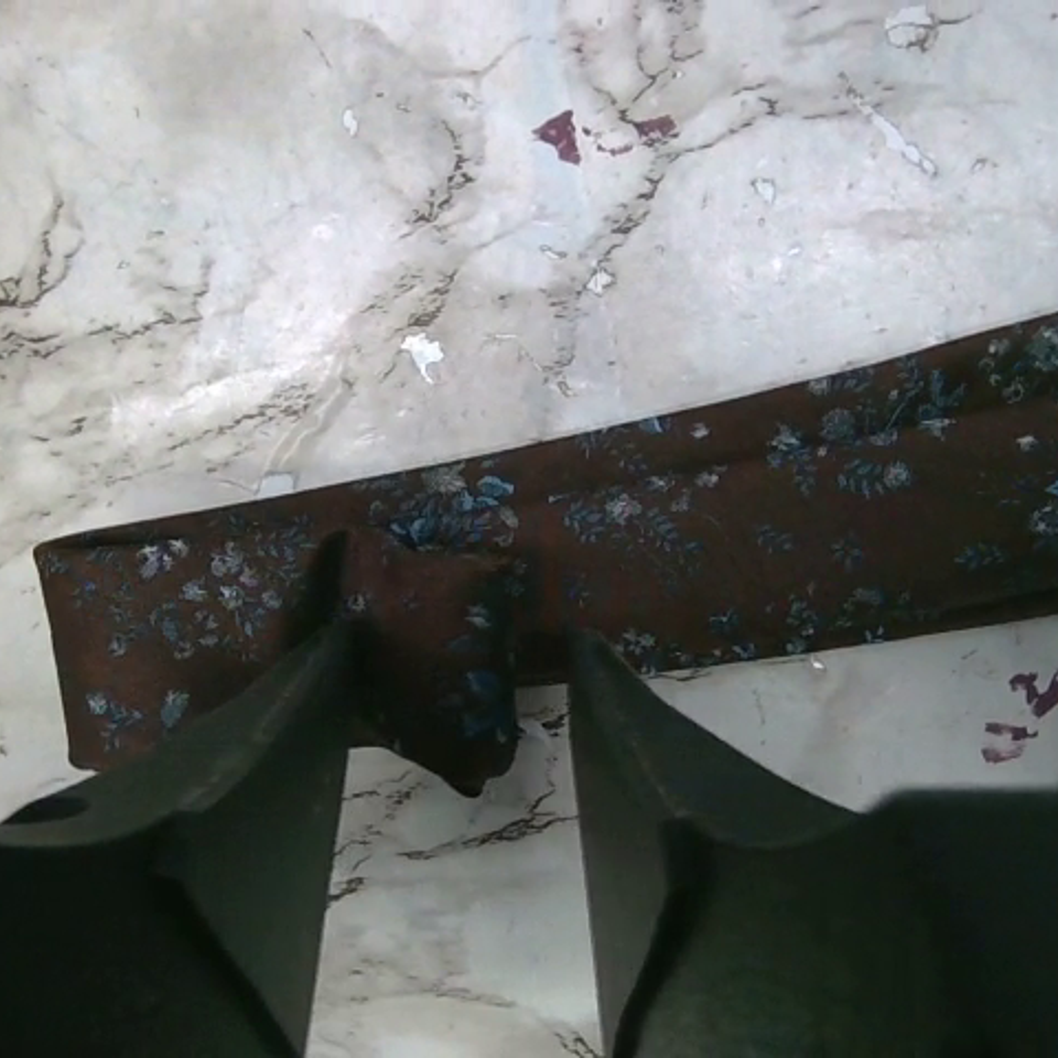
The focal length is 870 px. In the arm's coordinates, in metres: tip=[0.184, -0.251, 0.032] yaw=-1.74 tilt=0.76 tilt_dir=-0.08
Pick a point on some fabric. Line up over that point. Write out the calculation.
Fabric: pixel (988, 479)
Spot straight below the gripper: (459, 649)
Gap right in the image: about 0.088 m
Gap up in the image: about 0.029 m
Image right, in the arm's axes = (cos(yaw), sin(yaw)) = (cos(-1.74), sin(-1.74)) = (-0.168, -0.986)
Image up, in the arm's axes = (-sin(yaw), cos(yaw)) = (0.986, -0.168)
Move = gap right * image right + gap up * image up = 0.088 * (-0.168, -0.986) + 0.029 * (0.986, -0.168) = (0.014, -0.092) m
Target = tip + move = (0.184, -0.251) + (0.014, -0.092) = (0.198, -0.343) m
Length of the move = sqrt(0.014^2 + (-0.092)^2) = 0.093 m
Lined up before the move (within 0.02 m)? 0.093 >= 0.02, so no
